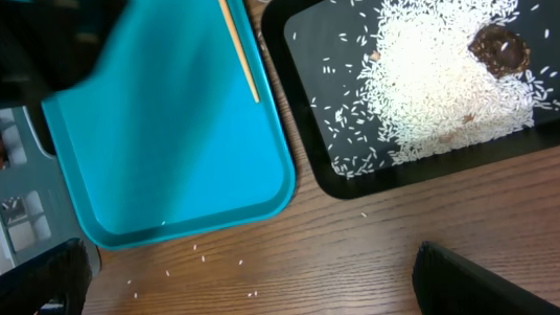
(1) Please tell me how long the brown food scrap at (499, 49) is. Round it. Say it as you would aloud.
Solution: four centimetres
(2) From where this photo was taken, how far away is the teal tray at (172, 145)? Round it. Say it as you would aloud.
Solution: thirty-nine centimetres
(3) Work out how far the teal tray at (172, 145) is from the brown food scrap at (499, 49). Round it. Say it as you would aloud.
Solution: thirty-two centimetres
